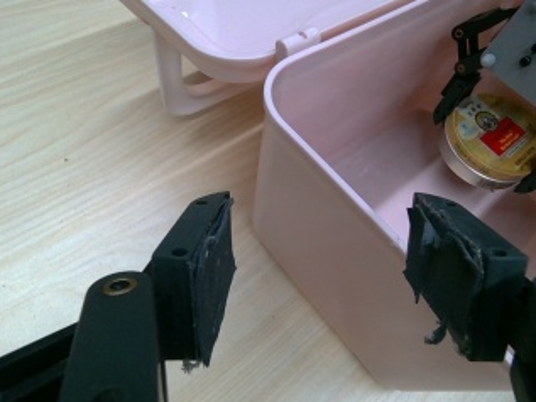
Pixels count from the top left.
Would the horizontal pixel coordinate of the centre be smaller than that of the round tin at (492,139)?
yes
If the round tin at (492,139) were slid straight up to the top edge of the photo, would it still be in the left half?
no
